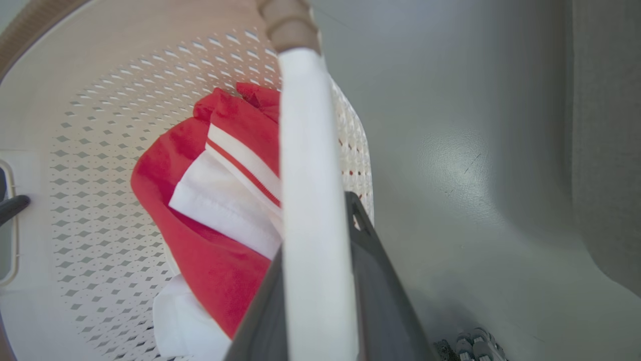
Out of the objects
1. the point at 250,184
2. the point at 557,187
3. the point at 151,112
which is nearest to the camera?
the point at 250,184

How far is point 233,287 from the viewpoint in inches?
5.05

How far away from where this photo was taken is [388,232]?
13.36 inches

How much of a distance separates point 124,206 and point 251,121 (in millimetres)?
172

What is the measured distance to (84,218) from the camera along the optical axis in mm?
205

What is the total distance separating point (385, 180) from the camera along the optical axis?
1.068 ft

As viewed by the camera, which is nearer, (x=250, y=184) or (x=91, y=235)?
(x=250, y=184)

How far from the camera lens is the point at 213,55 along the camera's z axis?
0.159 meters

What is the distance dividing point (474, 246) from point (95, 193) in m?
0.416

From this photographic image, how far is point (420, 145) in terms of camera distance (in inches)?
12.12

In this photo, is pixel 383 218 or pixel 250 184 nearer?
pixel 250 184

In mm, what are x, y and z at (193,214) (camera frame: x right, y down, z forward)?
(-78, 21, 148)

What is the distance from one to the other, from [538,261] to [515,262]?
23mm

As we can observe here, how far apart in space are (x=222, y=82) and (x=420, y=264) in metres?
0.322

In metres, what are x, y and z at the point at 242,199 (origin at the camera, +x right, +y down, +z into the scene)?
(-0.048, 0.012, 0.149)

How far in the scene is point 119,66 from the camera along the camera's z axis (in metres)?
0.161

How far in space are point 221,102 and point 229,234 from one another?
8.4cm

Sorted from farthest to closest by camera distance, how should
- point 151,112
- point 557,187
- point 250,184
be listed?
1. point 557,187
2. point 151,112
3. point 250,184

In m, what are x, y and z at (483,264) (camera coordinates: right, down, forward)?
(0.207, 0.107, 0.306)

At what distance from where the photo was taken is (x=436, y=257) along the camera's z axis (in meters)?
0.325

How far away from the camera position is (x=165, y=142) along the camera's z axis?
18.0cm

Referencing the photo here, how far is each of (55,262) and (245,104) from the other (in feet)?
0.669

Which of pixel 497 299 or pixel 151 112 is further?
pixel 497 299
